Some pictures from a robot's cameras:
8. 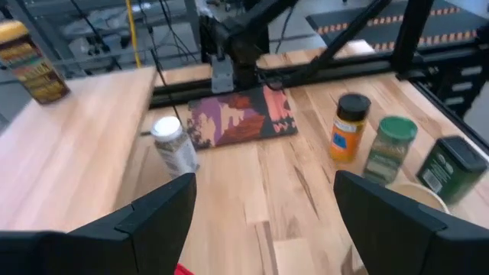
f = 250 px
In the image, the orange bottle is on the right.
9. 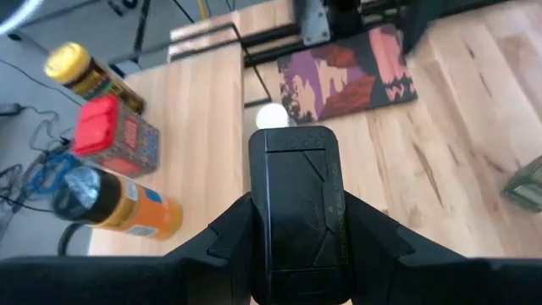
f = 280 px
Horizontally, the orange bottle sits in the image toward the left.
